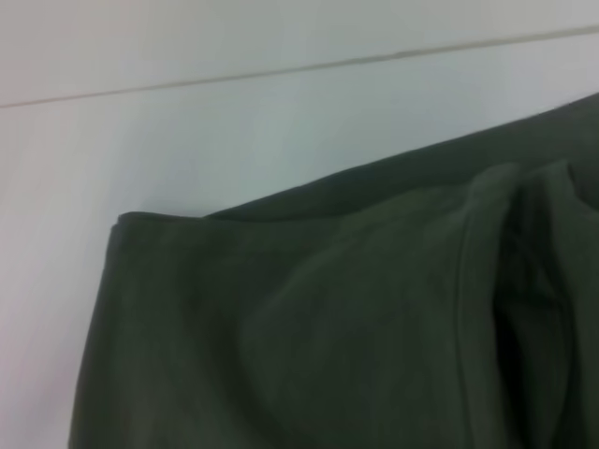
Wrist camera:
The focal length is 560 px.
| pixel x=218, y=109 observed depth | 37.9 cm |
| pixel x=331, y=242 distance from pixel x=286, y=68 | 14.4 cm |
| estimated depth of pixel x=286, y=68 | 36.6 cm |
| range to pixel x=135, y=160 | 39.6 cm |
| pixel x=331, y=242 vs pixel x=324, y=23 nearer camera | Pixel x=331, y=242 |
